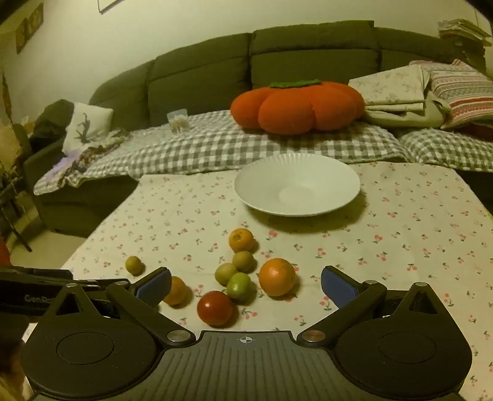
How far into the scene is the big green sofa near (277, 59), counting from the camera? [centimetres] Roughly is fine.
86 centimetres or so.
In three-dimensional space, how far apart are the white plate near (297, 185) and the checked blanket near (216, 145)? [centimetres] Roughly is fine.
Straight line: 25 centimetres.
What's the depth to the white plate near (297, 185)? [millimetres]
It's 421 millimetres away.
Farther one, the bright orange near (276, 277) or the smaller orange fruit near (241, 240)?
The farther one is the smaller orange fruit.
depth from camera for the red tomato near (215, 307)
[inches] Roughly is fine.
Close to 8 inches.
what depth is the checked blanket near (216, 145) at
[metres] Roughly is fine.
The depth is 0.55 metres.
